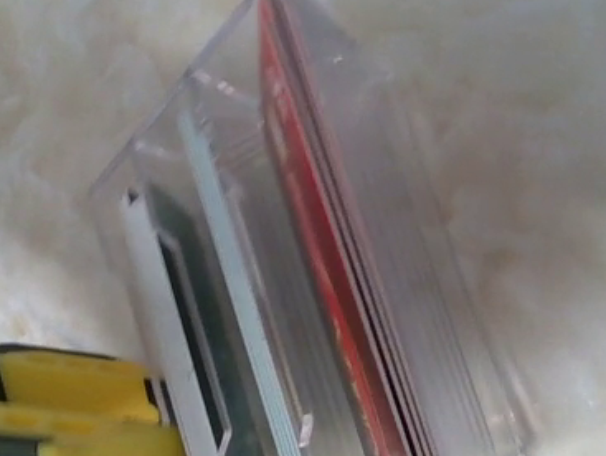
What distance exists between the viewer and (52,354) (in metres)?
0.209

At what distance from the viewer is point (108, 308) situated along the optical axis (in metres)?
0.260

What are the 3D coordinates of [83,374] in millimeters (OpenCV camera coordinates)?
(-68, 45, 195)

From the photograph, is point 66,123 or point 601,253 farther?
point 66,123

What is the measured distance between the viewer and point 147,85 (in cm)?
23.7

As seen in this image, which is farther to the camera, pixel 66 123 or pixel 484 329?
pixel 66 123

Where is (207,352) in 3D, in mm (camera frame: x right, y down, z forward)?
(-22, 28, 144)

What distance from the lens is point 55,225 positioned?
28.2 cm

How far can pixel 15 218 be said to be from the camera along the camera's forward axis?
0.996ft

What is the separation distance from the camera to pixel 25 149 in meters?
0.294

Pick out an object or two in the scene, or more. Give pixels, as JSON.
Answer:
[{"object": "red cards", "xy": [336, 296]}]

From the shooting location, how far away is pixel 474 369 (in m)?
0.161

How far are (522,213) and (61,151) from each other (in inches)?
7.82

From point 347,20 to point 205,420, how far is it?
0.368ft

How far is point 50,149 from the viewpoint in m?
0.281

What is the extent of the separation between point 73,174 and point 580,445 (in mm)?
215

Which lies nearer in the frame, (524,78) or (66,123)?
(524,78)

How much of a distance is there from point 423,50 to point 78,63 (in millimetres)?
156
